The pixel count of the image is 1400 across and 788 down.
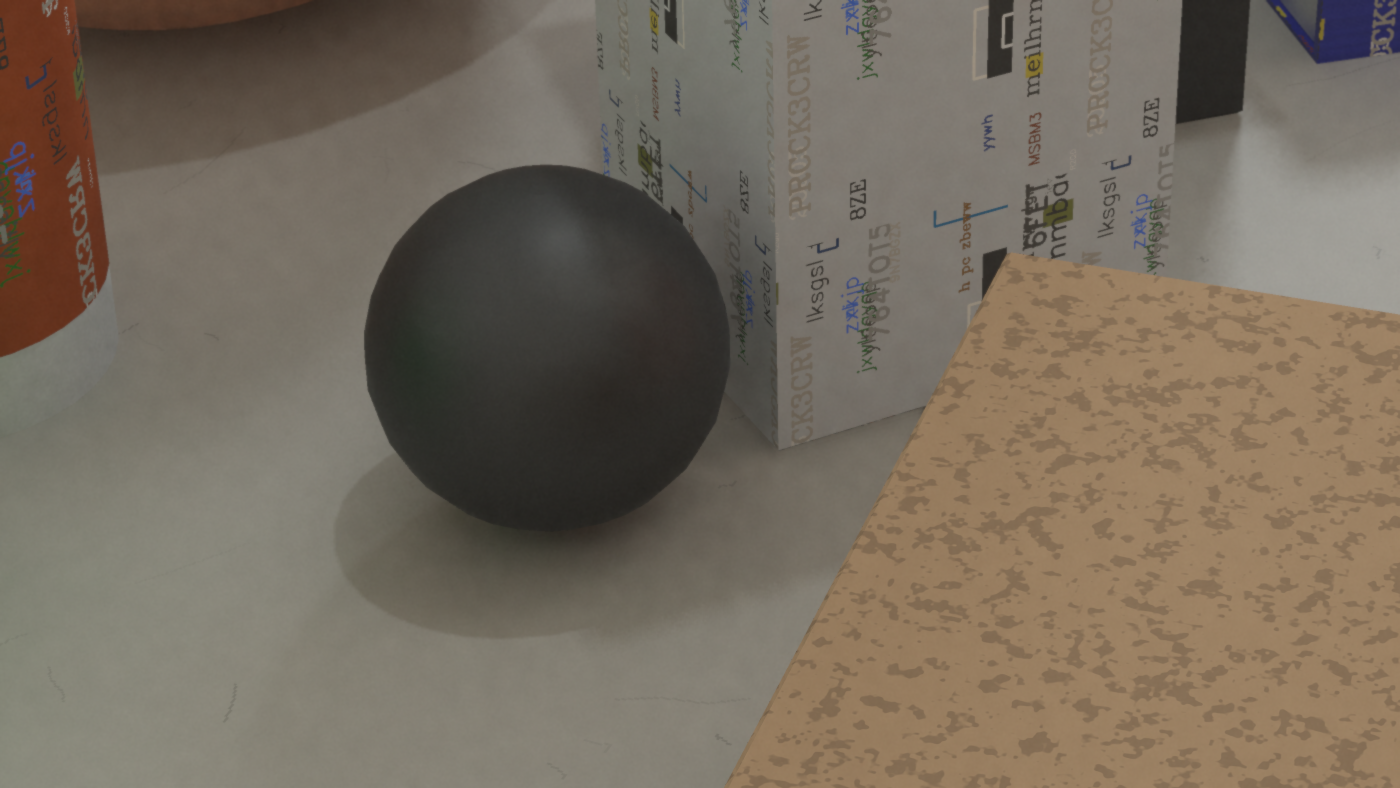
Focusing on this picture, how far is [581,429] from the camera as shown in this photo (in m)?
0.54

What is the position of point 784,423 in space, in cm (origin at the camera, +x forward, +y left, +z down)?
(58.7, -1.4, 0.5)

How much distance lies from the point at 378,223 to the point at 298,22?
0.264ft

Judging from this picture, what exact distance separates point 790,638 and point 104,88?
0.22m

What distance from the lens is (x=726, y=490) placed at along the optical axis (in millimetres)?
581

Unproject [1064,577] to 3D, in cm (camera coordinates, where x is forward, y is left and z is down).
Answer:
(42.3, -4.2, 2.1)

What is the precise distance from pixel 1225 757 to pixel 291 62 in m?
0.35

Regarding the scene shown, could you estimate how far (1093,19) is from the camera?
57.4cm

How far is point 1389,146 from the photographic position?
667 millimetres

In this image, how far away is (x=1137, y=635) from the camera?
41.4 cm

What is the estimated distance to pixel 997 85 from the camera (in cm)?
57.2

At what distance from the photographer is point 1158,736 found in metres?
0.40

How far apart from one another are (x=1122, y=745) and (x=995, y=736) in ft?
0.04

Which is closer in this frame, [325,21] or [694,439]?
[694,439]

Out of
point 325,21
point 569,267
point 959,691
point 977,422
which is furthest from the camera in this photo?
point 325,21

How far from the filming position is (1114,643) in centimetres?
41.3

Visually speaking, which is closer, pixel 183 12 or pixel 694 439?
pixel 694 439

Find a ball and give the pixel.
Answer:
[547, 348]
